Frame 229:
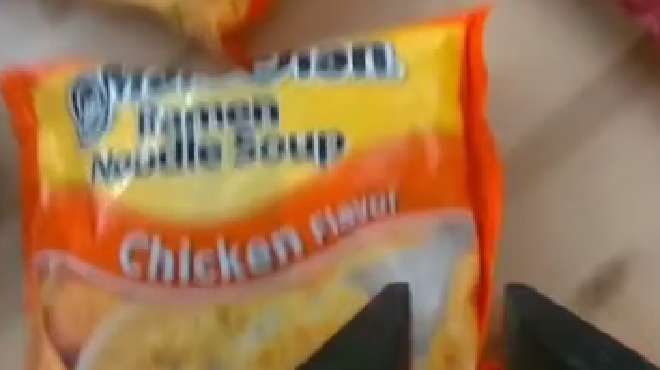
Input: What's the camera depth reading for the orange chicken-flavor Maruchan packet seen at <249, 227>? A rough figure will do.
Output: 145 millimeters
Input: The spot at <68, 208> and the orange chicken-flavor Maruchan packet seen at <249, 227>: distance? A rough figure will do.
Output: 46 millimeters
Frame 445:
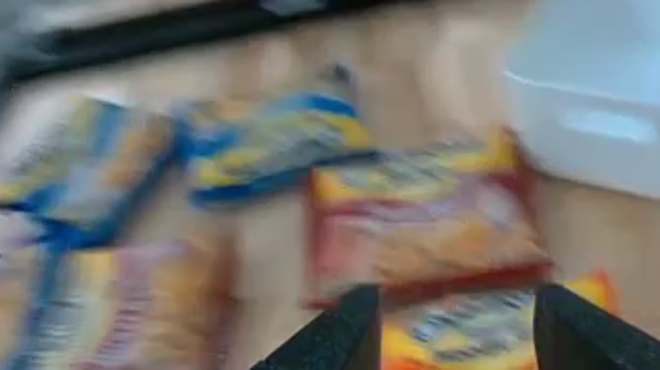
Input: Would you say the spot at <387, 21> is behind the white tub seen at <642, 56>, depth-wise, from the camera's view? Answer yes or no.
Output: yes
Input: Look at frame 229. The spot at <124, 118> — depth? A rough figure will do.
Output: 155 millimeters
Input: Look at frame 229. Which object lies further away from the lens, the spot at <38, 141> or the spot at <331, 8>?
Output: the spot at <331, 8>
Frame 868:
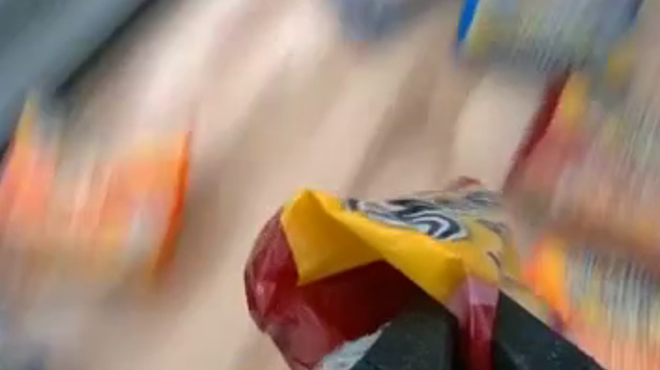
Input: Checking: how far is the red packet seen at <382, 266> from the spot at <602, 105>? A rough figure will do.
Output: 365 millimeters
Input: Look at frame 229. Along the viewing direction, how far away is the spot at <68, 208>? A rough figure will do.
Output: 155 millimeters
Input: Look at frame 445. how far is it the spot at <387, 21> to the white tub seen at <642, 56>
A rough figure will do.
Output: 238 millimeters
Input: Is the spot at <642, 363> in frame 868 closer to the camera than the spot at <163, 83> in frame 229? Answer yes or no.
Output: no
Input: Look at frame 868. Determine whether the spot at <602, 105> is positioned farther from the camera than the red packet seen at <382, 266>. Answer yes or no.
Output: yes
